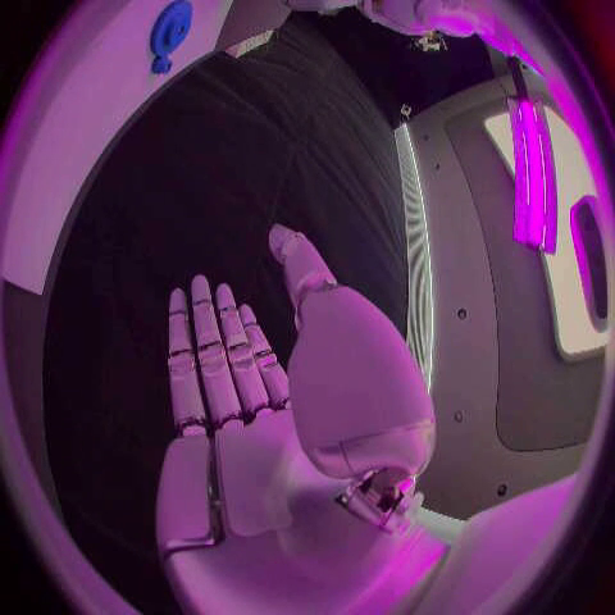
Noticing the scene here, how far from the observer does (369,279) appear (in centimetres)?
100.3

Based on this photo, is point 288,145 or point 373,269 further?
point 373,269

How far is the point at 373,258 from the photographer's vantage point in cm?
104.1

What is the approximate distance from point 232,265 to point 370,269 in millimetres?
818

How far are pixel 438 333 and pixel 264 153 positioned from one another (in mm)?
1682

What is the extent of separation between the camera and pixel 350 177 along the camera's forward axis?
3.078 ft

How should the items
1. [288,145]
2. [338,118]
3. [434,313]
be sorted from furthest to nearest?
[434,313] → [338,118] → [288,145]

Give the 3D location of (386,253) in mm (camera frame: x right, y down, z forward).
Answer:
(614, -315, 1161)

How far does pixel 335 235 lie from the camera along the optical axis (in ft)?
2.723

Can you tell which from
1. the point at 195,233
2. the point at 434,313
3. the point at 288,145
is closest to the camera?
the point at 195,233

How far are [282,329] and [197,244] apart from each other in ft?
1.230

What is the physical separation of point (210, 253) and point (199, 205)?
135 mm

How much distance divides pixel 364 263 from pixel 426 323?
0.888 meters

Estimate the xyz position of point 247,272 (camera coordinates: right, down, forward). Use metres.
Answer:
(-0.190, -0.093, 0.565)

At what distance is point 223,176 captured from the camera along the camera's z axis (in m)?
0.498

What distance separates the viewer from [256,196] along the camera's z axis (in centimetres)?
58.1

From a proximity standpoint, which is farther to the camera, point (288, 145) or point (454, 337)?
point (454, 337)

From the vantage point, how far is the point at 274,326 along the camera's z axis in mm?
616

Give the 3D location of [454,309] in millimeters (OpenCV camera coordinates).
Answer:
(1338, 23, 1170)

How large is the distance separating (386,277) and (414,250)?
63.4 cm

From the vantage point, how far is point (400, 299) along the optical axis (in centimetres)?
128.5

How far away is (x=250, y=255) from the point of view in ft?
1.873
